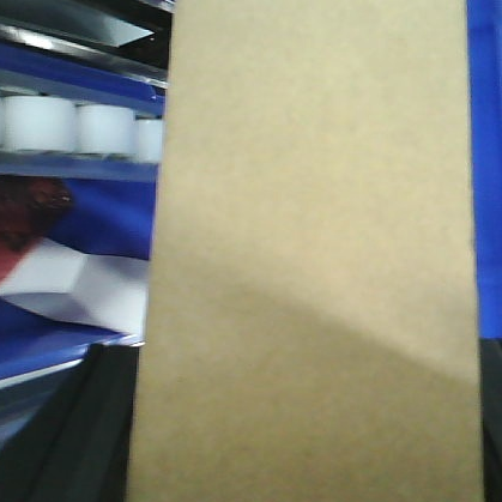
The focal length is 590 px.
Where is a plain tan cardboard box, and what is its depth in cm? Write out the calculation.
Pixel: (310, 253)
Edges: (155, 239), (473, 239)
Apparent size = 473 - 155 = 318 px
Real size: about 5.0 cm
Depth = focal length * real size / apparent size = 590 * 5.0 / 318 = 9.3 cm
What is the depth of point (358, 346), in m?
0.089
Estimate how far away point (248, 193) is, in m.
0.095
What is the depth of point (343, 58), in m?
0.097
